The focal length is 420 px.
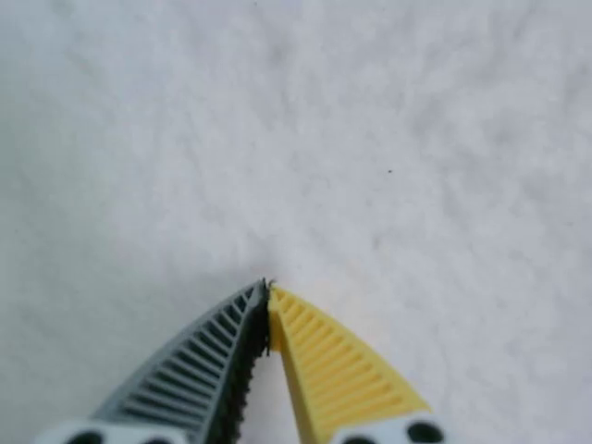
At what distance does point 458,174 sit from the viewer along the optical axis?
5.20 inches

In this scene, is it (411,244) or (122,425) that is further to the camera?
(411,244)

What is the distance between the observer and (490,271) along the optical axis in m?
0.13

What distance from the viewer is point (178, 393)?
0.08 m

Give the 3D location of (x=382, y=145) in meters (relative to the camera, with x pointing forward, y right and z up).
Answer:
(0.134, 0.027, 0.025)

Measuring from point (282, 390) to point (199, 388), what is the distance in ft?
0.16

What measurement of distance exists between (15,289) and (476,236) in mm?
148

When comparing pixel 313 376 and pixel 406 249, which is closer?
pixel 313 376

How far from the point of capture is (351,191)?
13.3cm

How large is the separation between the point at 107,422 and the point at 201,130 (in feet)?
0.30

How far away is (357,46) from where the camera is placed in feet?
0.45

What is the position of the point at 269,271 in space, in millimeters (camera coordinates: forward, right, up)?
(132, -9, -15)

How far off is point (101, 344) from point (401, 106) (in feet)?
0.40

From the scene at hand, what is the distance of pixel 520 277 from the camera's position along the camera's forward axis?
12.8cm

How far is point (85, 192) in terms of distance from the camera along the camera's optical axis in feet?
0.45

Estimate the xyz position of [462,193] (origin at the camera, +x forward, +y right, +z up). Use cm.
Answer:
(13.2, 5.2, 0.9)

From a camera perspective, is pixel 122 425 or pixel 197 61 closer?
pixel 122 425

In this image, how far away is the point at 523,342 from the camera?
0.13 meters

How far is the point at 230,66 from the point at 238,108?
15 mm

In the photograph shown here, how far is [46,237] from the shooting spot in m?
0.14
